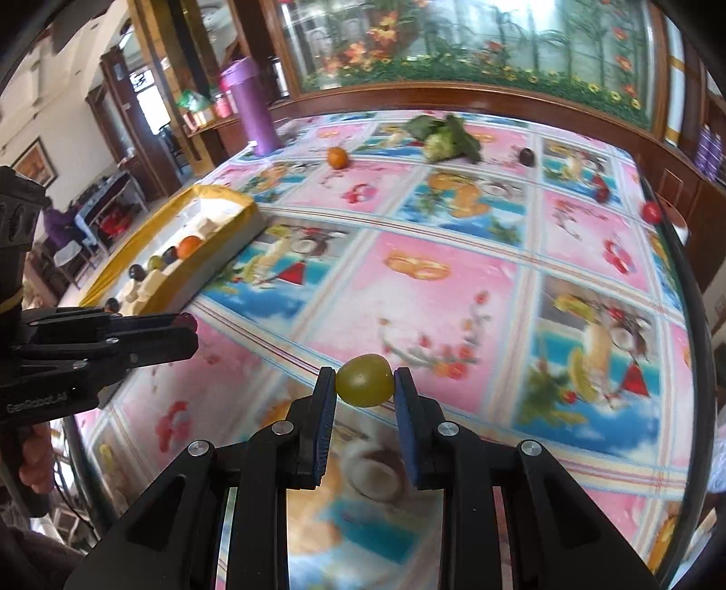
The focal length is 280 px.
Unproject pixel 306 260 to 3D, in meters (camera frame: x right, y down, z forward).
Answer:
(-0.049, -0.038, 0.247)

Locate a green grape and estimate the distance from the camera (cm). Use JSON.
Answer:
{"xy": [365, 381], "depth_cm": 11.0}

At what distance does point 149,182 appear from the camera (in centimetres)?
280.2

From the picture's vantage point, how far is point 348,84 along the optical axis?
106.1cm

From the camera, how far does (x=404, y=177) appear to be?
1.022ft

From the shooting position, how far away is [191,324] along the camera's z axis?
0.149 m

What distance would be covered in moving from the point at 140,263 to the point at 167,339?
315mm

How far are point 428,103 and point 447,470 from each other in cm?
130.6

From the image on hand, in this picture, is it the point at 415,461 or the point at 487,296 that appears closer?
the point at 415,461

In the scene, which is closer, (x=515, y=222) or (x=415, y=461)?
(x=415, y=461)

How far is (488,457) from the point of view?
0.218ft

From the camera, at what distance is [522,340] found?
16.0 cm

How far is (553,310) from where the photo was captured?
0.167m

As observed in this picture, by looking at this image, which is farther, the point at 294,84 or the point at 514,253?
the point at 294,84

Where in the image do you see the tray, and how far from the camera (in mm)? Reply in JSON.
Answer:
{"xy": [247, 208], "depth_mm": 263}

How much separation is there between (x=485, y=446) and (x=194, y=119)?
7.614 feet

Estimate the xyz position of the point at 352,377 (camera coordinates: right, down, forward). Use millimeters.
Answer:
(-3, 31, 112)

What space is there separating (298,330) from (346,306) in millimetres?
40

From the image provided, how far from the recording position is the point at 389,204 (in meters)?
0.278
